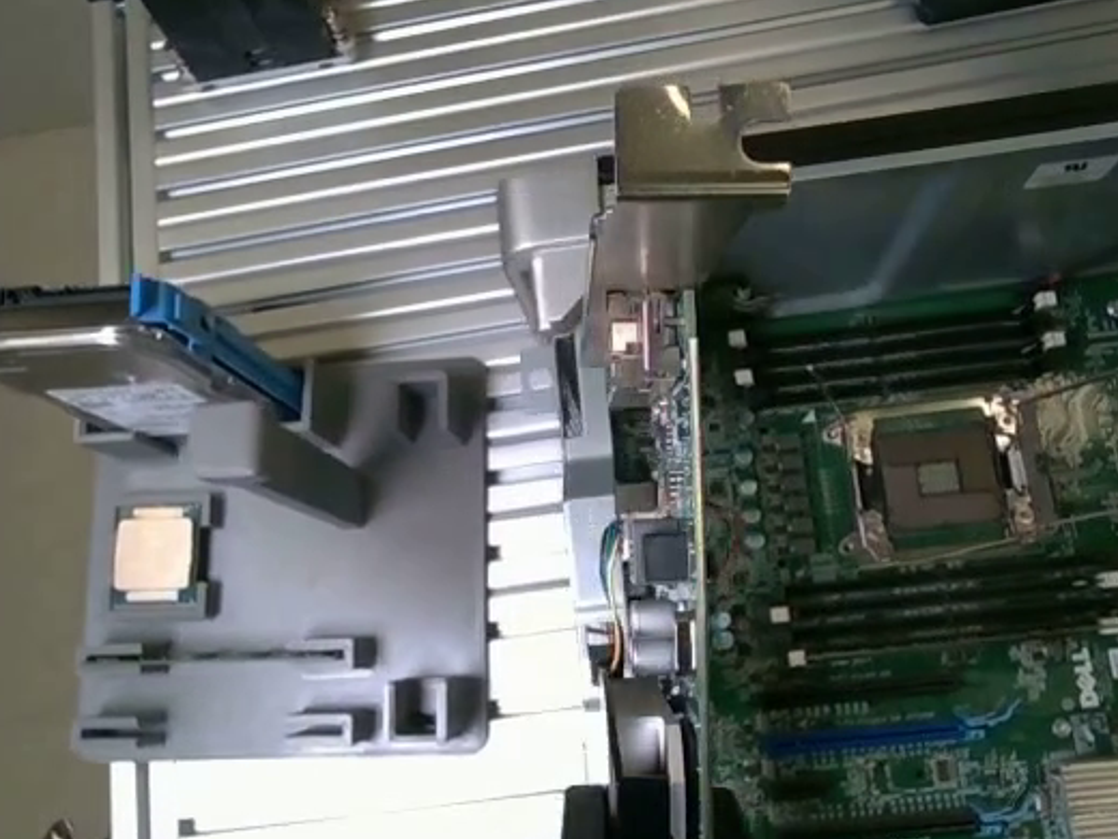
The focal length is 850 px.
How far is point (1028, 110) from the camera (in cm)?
27.8
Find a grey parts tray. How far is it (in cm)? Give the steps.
Position in the image: (319, 627)
Endpoints: (92, 563), (485, 559)
Apparent size = sqrt((485 - 92)^2 + (563 - 559)^2) = 393 px
Actual size ≈ 21.2 cm
Distance from the camera = focal length * actual size / apparent size = 850 * 21.2 / 393 = 45.9 cm
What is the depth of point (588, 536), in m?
0.268
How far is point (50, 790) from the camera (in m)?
1.348
